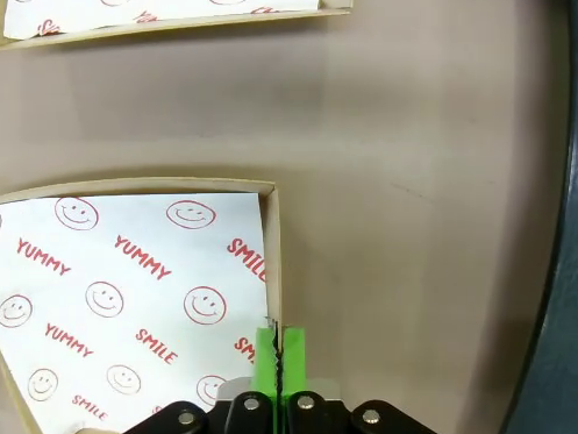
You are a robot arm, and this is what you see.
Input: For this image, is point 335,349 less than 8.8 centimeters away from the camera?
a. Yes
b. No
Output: b.
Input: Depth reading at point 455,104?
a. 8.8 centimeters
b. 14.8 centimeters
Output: b.
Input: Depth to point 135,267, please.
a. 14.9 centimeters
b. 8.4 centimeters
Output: a.
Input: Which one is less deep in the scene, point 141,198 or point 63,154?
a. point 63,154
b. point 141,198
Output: b.
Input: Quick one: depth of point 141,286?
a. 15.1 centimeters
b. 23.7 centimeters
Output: a.
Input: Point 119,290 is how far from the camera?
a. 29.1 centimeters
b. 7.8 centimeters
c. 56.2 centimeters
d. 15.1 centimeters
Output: d.
